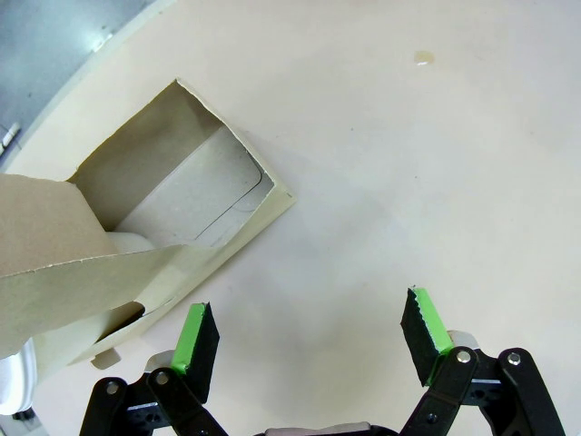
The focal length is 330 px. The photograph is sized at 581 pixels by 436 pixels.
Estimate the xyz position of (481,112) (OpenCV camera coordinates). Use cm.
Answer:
(15.5, -8.9, 22.5)

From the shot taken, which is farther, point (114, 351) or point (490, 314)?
point (114, 351)

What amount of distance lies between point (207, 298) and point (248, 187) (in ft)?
0.30

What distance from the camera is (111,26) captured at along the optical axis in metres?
1.29

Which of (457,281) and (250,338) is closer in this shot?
(457,281)

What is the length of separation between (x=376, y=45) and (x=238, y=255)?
205 mm

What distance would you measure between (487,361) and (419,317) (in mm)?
32

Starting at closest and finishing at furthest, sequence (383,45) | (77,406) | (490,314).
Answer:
1. (490,314)
2. (383,45)
3. (77,406)

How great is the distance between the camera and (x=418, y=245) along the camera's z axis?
0.23 metres

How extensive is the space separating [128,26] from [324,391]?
5.641 ft

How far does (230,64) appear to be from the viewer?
25.7 centimetres

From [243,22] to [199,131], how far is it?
11.7cm

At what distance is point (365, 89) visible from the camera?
240 mm

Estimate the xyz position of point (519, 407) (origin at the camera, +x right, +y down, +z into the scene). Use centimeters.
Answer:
(6.4, 5.2, 6.5)

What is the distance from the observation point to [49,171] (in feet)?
0.92

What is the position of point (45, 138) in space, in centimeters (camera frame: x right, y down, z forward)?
(-27.0, -9.3, 28.4)

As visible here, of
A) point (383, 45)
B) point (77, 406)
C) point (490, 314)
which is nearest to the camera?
point (490, 314)

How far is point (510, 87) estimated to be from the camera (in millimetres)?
221

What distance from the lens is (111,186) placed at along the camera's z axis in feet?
0.72

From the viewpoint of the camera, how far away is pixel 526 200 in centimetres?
21.6

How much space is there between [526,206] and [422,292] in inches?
6.61

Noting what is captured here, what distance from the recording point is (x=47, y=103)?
1.33 meters

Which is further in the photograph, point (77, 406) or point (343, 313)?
point (77, 406)
